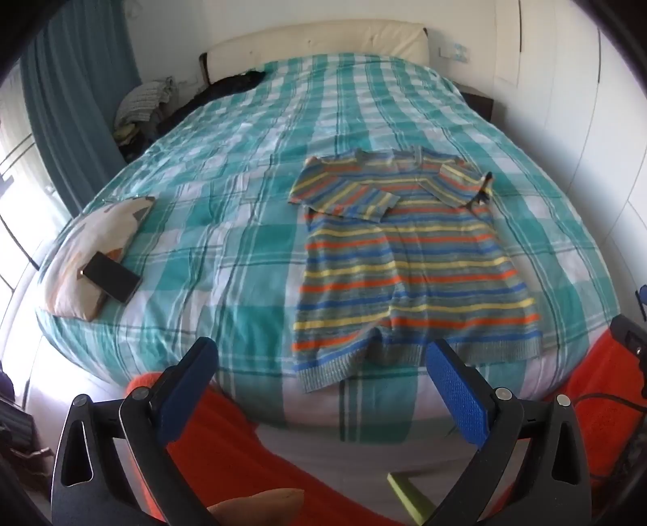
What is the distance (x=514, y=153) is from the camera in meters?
0.563

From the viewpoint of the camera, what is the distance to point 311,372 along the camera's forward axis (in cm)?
31.2

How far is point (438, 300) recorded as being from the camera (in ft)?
1.095

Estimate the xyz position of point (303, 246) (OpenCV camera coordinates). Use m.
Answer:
(-0.030, -0.041, 0.433)

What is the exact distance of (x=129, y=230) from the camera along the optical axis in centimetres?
46.3

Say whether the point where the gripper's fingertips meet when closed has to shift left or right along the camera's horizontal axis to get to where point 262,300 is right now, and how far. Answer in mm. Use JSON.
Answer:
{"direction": "left", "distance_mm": 88}

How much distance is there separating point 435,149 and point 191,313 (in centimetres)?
72.1

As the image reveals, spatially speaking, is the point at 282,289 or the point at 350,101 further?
the point at 350,101

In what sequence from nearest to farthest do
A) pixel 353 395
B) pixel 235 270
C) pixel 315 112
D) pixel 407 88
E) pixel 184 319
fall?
pixel 353 395
pixel 184 319
pixel 235 270
pixel 315 112
pixel 407 88

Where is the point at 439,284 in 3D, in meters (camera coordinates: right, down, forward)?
(0.182, 0.022, 0.351)

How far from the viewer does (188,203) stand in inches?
22.56

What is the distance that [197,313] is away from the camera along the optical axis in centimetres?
36.9

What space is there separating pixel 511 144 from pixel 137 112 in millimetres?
2400

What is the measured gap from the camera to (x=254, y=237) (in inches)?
18.14

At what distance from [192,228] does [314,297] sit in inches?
13.48

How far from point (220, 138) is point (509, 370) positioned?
1130 millimetres

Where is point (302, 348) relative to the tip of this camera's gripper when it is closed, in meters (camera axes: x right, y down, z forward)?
(-0.023, 0.071, 0.195)

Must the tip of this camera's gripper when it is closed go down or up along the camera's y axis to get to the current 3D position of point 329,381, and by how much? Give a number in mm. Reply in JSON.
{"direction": "down", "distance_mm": 111}

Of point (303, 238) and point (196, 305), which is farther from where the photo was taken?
point (303, 238)

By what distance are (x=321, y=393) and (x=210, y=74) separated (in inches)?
84.04

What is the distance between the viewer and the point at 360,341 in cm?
31.5

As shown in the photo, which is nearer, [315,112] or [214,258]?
[214,258]

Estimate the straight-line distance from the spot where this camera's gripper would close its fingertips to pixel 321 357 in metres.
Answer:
0.205

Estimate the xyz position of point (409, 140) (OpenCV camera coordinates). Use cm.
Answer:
(26.8, -38.8, 64.4)

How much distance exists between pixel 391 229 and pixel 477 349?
0.251 metres

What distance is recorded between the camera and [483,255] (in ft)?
1.213

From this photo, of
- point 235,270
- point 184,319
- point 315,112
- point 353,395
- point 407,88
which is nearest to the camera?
point 353,395
